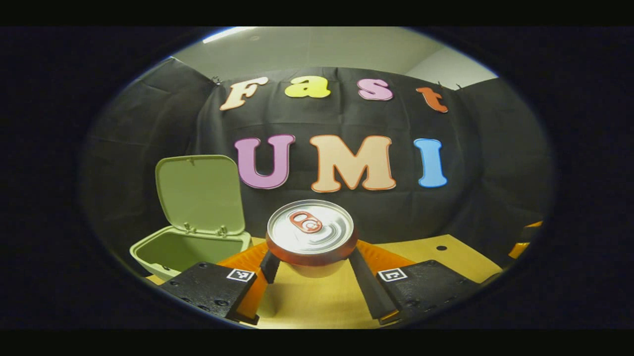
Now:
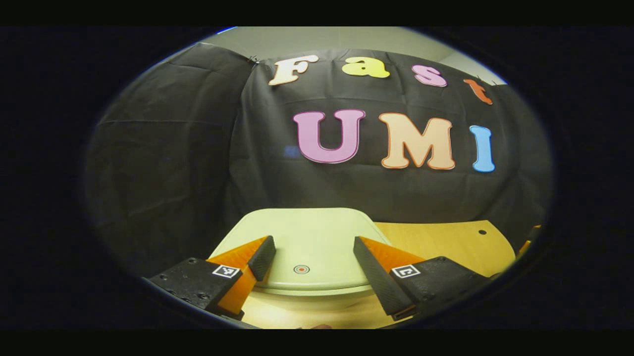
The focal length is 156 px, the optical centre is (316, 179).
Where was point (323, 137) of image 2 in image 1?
[258, 163]
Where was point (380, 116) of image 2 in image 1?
[311, 140]
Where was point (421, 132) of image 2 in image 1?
[354, 153]
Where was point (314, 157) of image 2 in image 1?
[251, 183]
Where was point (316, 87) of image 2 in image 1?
[257, 112]
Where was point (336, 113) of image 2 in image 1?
[269, 140]
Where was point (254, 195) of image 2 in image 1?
hidden
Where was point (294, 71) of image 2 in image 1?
[243, 95]
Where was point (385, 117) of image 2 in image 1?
[316, 141]
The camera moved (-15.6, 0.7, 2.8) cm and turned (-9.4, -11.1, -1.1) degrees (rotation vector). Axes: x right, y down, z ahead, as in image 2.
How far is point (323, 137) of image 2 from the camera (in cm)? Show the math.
In image 1: (258, 163)
Lens distortion: too large to triangulate
Estimated depth ≈ 65.5 cm
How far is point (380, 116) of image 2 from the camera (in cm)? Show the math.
In image 1: (311, 140)
Lens distortion: too large to triangulate
Estimated depth ≈ 55.5 cm
